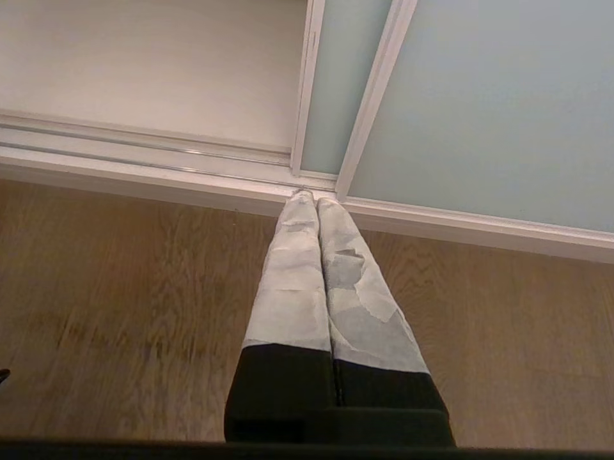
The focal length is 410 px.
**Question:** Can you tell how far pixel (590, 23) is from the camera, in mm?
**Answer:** Roughly 434 millimeters.

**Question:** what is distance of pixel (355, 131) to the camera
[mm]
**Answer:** I'd estimate 607 millimeters.

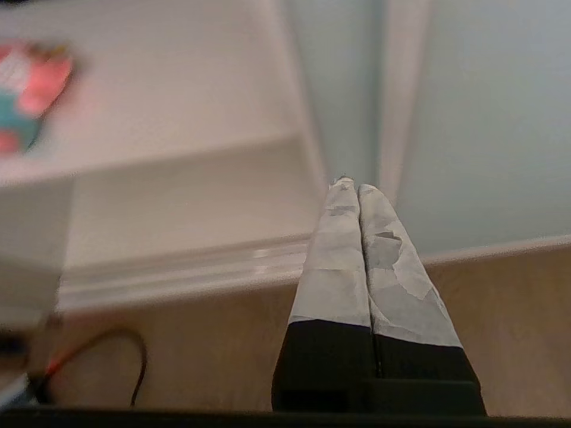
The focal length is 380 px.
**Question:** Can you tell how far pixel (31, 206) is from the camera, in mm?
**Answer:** Roughly 975 millimeters.

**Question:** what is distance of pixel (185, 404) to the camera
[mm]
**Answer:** I'd estimate 956 millimeters.

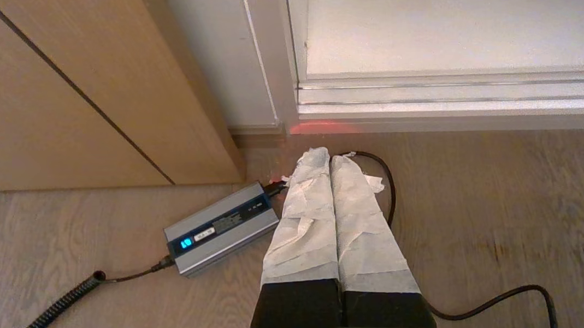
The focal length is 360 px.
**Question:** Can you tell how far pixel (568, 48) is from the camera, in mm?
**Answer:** Roughly 789 millimeters.

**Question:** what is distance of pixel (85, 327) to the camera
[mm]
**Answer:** I'd estimate 710 millimeters.

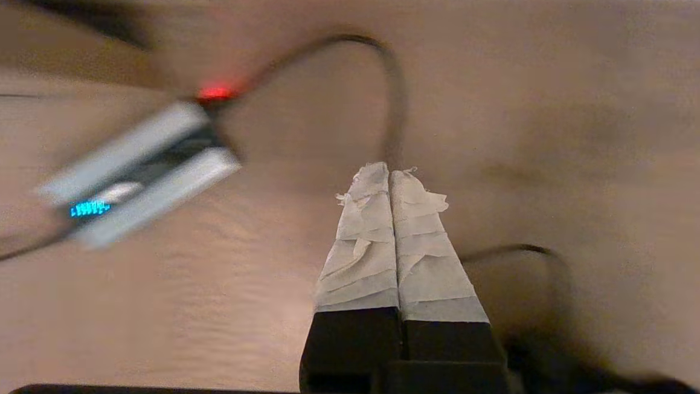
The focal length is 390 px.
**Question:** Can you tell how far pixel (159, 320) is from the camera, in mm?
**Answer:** Roughly 603 millimeters.

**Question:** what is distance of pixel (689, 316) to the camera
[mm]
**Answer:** I'd estimate 736 millimeters.

